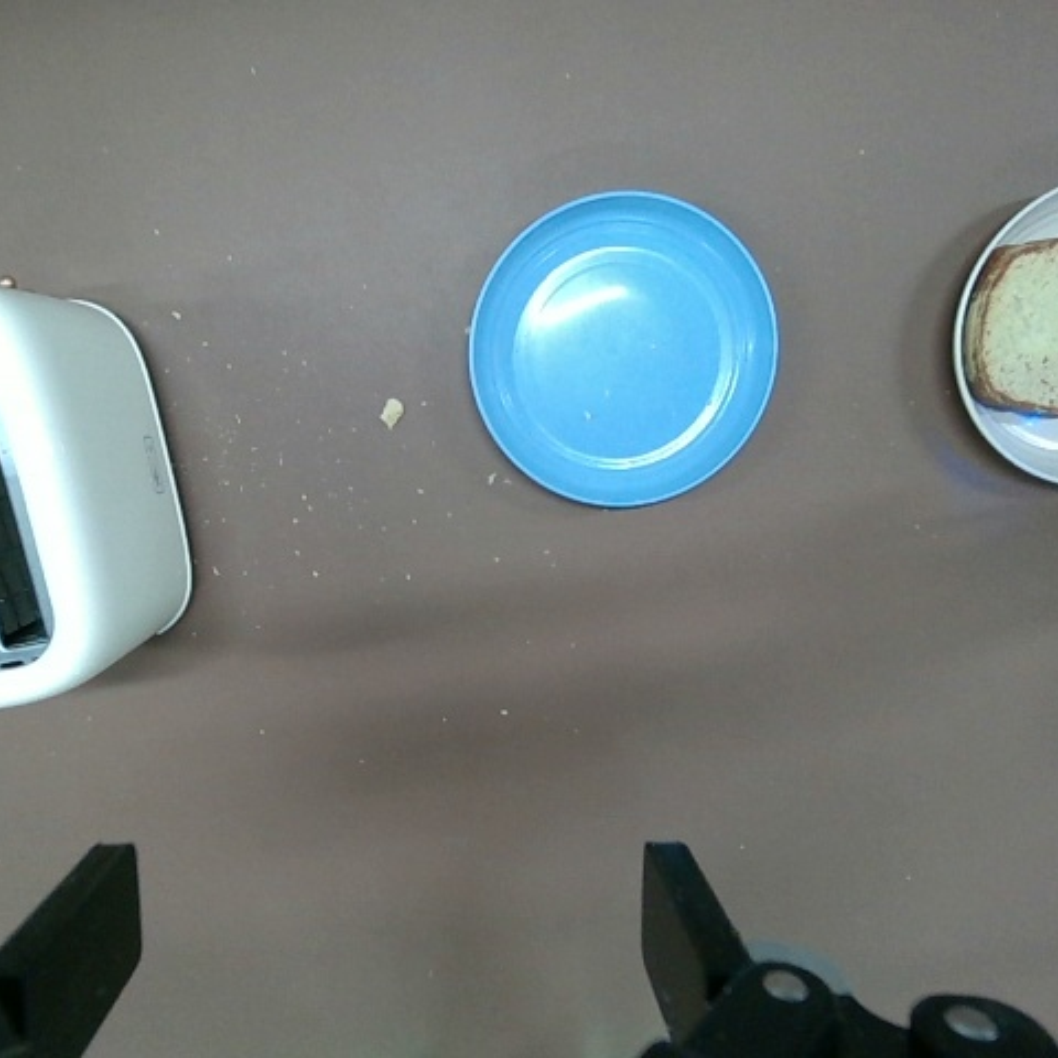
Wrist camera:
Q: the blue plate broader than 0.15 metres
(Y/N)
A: Y.
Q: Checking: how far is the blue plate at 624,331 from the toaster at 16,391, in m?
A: 0.365 metres.
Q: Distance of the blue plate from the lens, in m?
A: 0.563 metres.
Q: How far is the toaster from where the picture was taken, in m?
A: 0.423 metres.
